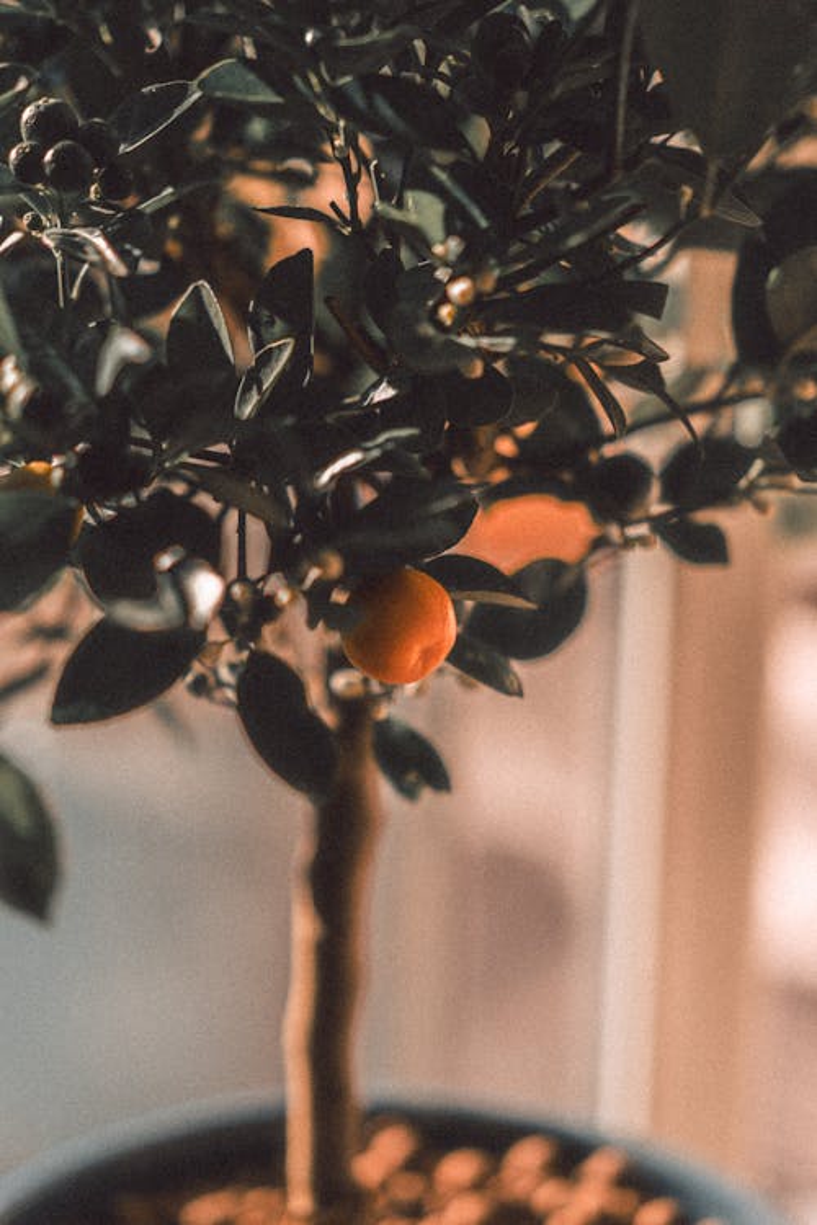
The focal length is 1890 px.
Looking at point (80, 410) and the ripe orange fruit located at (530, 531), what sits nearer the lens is point (80, 410).
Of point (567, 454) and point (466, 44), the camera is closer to point (466, 44).
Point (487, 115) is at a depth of four hundred seven millimetres.
